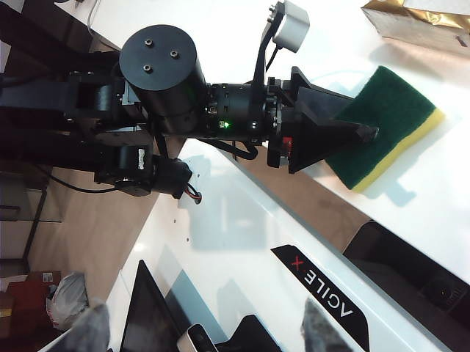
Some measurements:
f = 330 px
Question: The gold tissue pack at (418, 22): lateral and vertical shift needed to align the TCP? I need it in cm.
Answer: Approximately 15.1 centimetres to the right and 4.5 centimetres up.

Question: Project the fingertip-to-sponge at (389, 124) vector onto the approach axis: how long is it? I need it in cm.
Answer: About 22.4 centimetres.

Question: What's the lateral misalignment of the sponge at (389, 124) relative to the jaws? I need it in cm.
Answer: Probably 14.0 centimetres to the right.

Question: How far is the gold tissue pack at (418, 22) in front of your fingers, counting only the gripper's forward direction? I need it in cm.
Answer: The gold tissue pack at (418, 22) is 24.0 centimetres ahead.

